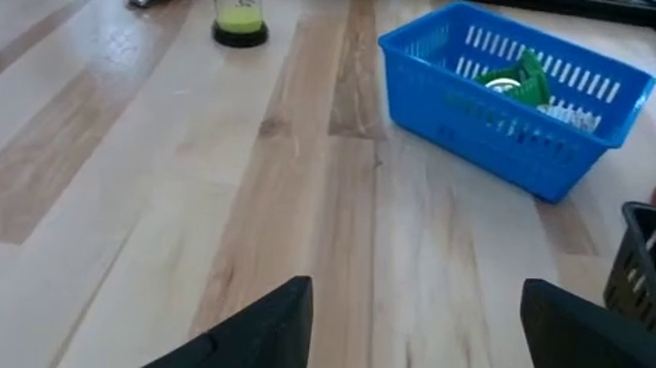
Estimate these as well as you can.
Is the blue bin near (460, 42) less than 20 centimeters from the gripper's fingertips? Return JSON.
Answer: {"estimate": false}
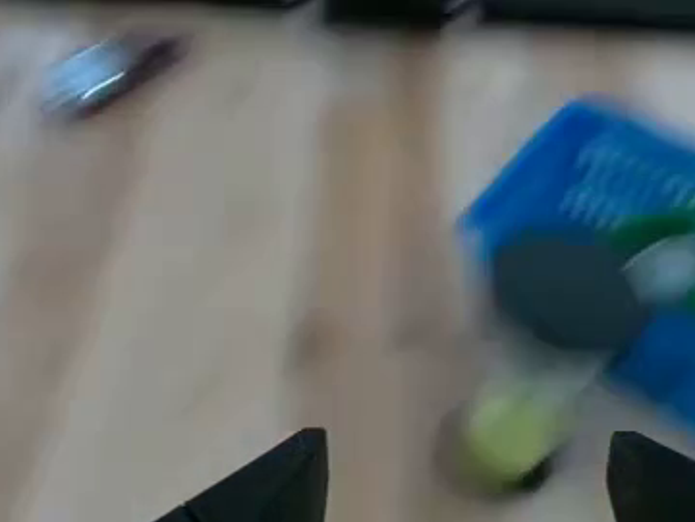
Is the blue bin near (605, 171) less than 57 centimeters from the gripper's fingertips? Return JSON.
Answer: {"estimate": true}
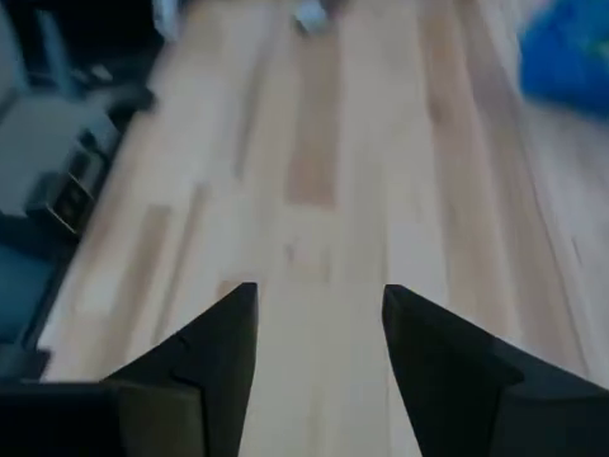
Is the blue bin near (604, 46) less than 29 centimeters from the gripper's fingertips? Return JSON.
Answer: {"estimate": false}
